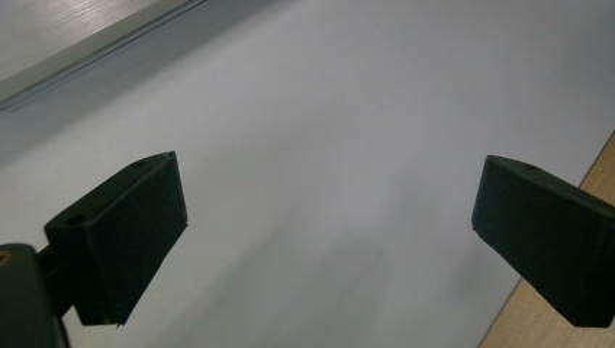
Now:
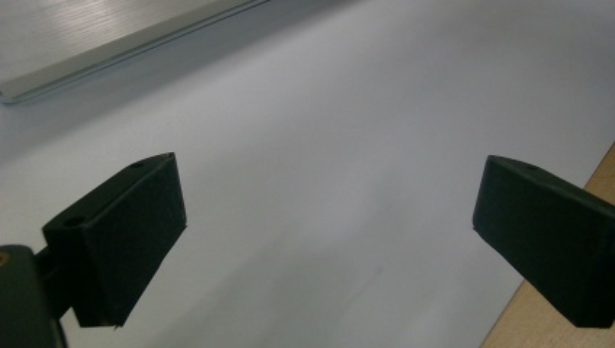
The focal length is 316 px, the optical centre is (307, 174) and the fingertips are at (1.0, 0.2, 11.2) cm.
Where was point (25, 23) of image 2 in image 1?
[3, 26]
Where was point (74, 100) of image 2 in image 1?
[60, 101]
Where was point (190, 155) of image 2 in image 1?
[182, 149]
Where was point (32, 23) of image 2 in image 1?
[10, 25]
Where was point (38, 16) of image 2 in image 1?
[15, 17]
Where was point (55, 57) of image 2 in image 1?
[35, 58]
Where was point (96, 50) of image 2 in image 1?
[76, 46]
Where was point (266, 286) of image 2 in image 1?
[266, 276]
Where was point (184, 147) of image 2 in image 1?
[177, 140]
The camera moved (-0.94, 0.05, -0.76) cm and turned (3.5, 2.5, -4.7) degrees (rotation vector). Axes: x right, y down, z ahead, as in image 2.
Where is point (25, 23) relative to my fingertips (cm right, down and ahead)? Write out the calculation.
In image 1: (3, 26)
Lens distortion: small
With the camera's turn undone = (3, 26) rotated by (-3.5, -2.5, 4.7) degrees = (-2, 18)
Parallax in x = -2 - 25 = -27 px
Pixels from centre = -2 - 307 = -309 px
Depth = (focal length × move right - pixels from centre × move ahead) / parallax = (316 × (-0.94) - (-309) × (-0.76)) / (-27) = (-297.04 - 234.84) / (-27) = -531.88 / (-27) = 19.7 cm
Right of the camera = (x - centre x) × depth / focal length = (25 - 307) × 19.7 / 316 = -17.6 cm
Down from the camera = (y - centre y) × depth / focal length = (23 - 174) × 19.7 / 316 = -9.4 cm
From the fingertips = (right, down, depth) - fingertips = (-17.6, -9.4, 19.7) - (1.0, 0.2, 11.2) = (-18.6, -9.6, 8.5) cm
Is that point where the fingertips would close? no
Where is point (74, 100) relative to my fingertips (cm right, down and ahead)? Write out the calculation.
In image 1: (60, 101)
Lens distortion: small
With the camera's turn undone = (60, 101) rotated by (-3.5, -2.5, 4.7) degrees = (47, 98)
Parallax in x = 47 - 74 = -27 px
Pixels from centre = 47 - 307 = -260 px
Depth = (focal length × move right - pixels from centre × move ahead) / parallax = (316 × (-0.94) - (-260) × (-0.76)) / (-27) = (-297.04 - 197.6) / (-27) = -494.64 / (-27) = 18.3 cm
Right of the camera ≈ -13.7 cm
Down from the camera ≈ -4.3 cm
From the fingertips = (right, down, depth) - fingertips = (-13.7, -4.3, 18.3) - (1.0, 0.2, 11.2) = (-14.7, -4.5, 7.1) cm
Is that point where the fingertips would close? no
